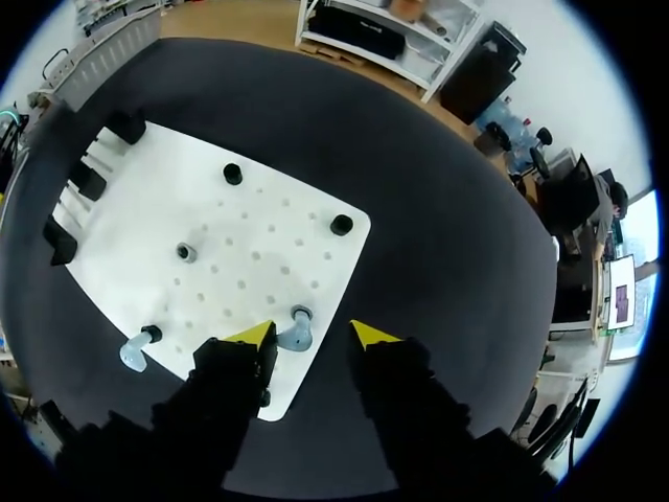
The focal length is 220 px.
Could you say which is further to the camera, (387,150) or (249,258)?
(387,150)

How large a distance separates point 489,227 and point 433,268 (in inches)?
4.00

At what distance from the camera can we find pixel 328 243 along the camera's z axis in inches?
5.69

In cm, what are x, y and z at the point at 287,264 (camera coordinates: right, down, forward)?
(-2.0, 1.2, 13.7)

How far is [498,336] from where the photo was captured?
0.16 metres

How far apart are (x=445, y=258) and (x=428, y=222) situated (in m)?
0.04

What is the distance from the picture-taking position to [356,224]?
0.15 metres

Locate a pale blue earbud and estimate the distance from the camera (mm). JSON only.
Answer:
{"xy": [301, 336], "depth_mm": 97}

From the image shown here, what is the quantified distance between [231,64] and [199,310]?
10.27 inches

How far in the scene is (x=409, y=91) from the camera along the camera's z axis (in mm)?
1327

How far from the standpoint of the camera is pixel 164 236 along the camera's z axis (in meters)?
0.12

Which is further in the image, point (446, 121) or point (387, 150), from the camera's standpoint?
point (446, 121)

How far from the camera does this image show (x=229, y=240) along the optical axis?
133 millimetres

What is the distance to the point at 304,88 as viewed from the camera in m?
0.18

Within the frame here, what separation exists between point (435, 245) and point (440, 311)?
0.178 feet

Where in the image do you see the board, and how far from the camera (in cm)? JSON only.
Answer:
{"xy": [260, 241], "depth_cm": 13.7}

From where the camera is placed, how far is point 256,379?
2.62 inches

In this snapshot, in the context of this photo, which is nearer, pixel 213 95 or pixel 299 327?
pixel 299 327

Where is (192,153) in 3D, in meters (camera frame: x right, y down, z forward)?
(-0.099, -0.071, 0.142)
